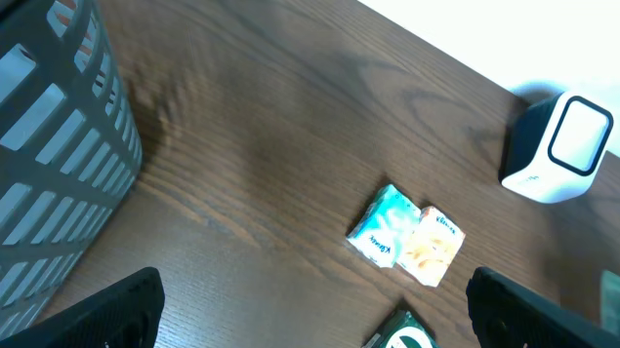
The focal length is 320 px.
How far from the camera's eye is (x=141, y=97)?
332 mm

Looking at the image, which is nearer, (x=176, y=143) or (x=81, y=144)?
(x=81, y=144)

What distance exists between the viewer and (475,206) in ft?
1.324

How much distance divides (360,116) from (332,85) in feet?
0.171

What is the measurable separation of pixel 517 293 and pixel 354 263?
283 mm

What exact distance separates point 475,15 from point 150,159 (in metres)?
0.415

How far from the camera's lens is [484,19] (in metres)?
0.389

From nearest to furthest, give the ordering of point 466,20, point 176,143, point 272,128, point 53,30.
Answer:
point 53,30 → point 176,143 → point 272,128 → point 466,20

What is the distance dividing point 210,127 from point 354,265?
217 mm

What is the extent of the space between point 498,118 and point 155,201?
0.456 meters

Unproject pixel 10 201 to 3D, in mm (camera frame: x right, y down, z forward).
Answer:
(-154, 14, 163)

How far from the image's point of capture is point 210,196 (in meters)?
0.325

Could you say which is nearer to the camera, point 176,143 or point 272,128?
point 176,143

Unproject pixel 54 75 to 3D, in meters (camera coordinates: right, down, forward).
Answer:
(-0.124, -0.048, 0.153)

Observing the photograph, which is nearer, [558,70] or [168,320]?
[168,320]

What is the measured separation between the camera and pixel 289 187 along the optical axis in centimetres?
34.8

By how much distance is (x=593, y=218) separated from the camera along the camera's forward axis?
449 mm

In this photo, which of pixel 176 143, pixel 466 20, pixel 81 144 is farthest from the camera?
pixel 466 20

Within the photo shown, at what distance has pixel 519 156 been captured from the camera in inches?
15.87

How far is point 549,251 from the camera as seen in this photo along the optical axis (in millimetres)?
416

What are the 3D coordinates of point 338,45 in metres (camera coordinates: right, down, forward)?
(0.037, -0.167, 0.409)

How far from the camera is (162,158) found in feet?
1.059

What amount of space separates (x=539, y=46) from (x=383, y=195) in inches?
11.15
